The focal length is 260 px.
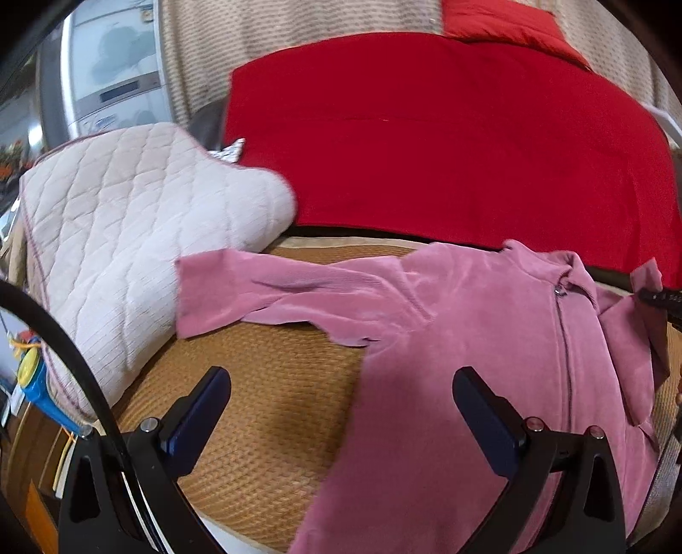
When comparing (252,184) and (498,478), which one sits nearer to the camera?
(498,478)

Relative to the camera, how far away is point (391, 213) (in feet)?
1.597

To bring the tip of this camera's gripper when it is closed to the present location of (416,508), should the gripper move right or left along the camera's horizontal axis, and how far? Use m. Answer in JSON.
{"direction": "right", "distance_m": 0.060}

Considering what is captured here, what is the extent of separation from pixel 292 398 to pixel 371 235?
358mm

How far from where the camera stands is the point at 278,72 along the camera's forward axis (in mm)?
512

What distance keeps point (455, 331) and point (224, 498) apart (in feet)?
1.020

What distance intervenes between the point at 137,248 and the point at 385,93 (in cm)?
57.7

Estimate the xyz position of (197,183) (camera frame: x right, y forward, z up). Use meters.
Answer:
(-0.326, 0.492, 0.248)

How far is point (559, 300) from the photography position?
10.73 inches

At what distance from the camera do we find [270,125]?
0.553m

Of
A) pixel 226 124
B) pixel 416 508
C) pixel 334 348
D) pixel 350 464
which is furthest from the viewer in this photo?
pixel 226 124

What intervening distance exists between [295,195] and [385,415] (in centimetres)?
47.7

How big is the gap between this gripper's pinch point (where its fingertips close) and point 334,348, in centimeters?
14.8

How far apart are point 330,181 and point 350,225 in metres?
0.106

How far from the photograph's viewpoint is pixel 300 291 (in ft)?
1.110

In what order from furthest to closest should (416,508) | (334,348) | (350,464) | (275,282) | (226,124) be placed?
(226,124), (275,282), (334,348), (350,464), (416,508)

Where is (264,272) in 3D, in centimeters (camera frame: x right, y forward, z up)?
(-10.4, 34.5, 2.7)

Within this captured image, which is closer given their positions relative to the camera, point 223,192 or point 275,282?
point 275,282

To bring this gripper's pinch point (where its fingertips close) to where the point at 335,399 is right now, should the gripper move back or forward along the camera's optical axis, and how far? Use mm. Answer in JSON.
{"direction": "forward", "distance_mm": 103}

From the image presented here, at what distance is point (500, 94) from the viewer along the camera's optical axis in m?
0.361

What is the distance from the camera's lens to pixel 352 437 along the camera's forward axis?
0.663 ft

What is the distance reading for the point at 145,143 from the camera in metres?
0.466

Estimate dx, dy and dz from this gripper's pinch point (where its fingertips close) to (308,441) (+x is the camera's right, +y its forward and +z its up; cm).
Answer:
(-2.8, 7.8, -9.9)

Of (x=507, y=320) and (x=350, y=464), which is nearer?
(x=350, y=464)

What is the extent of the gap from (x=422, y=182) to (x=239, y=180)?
364 mm

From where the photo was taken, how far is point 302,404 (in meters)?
0.237

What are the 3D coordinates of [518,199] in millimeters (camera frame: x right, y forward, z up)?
(347, 400, 183)
